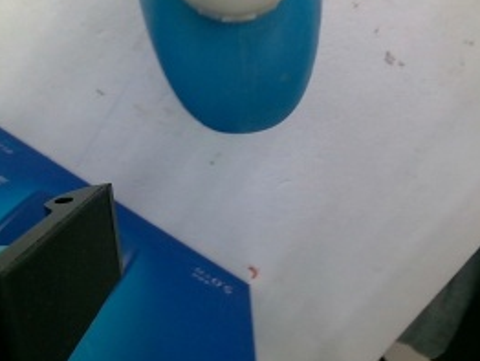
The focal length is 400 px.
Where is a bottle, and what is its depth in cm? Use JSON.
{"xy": [235, 65], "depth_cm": 10.6}
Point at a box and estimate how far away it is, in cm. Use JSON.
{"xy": [158, 321], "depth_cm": 20.3}
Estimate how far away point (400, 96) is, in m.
0.287
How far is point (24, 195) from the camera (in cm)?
21.8
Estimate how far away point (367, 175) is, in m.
0.302
